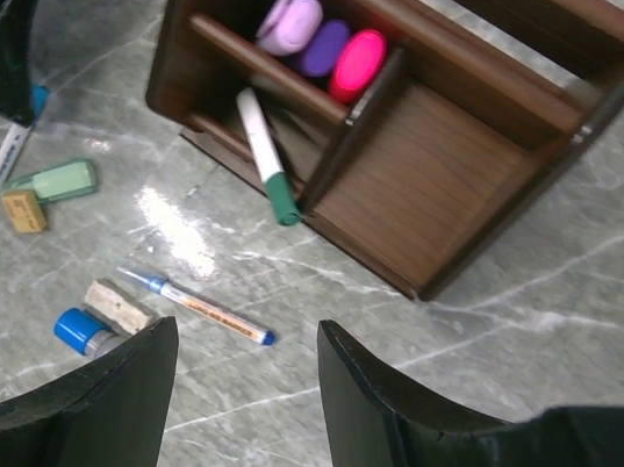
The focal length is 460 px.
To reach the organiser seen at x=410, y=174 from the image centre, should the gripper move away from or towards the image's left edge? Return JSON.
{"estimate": "away from"}
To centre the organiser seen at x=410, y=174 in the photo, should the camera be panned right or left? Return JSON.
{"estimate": "right"}
